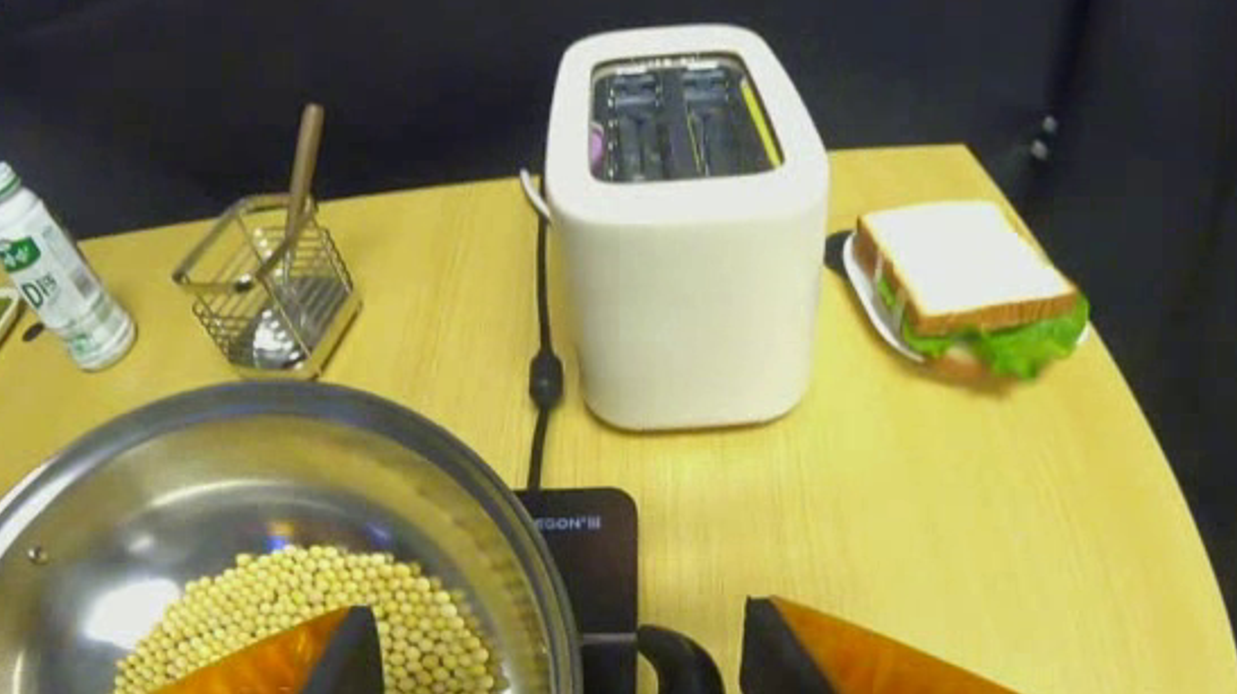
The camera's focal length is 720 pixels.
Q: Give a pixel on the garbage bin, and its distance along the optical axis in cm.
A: Can't see any garbage bin.
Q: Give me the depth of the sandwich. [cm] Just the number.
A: 34.5
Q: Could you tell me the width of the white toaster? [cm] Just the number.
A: 11.0
